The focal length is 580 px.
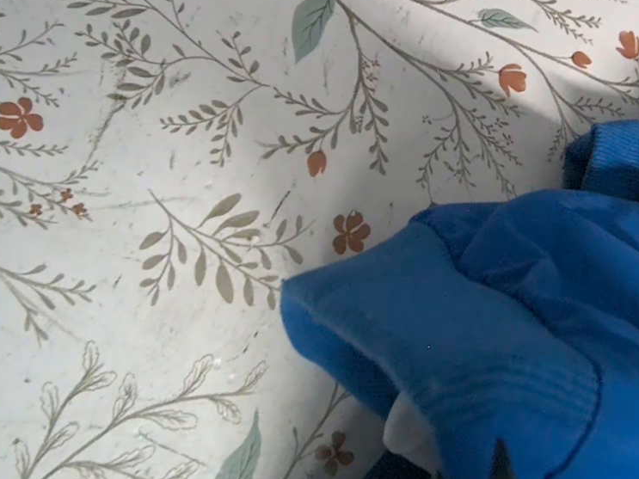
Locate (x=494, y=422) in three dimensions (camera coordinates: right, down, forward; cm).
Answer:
(2.9, 2.8, 9.5)

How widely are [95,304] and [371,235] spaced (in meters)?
0.102

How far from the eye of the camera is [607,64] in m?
0.269

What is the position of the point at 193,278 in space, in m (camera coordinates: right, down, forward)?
(-0.044, 0.012, 0.247)

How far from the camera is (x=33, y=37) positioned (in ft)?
0.816

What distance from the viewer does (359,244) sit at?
0.828 feet

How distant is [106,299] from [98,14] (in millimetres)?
105

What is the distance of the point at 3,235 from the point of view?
243mm

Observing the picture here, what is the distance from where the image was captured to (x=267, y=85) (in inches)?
10.00

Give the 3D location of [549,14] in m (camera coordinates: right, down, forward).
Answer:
(0.117, -0.108, 0.268)

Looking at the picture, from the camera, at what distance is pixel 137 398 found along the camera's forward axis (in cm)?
24.3

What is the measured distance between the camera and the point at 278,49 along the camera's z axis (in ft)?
0.839

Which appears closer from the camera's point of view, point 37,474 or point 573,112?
point 37,474

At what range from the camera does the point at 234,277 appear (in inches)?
9.76

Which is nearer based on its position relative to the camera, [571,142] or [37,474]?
[37,474]

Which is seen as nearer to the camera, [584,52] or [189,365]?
[189,365]

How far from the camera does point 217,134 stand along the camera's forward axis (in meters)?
0.251

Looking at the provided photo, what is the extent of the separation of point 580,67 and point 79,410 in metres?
0.251

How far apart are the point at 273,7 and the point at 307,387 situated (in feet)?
0.492

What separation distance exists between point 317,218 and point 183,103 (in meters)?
0.069

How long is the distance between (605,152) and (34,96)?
231mm
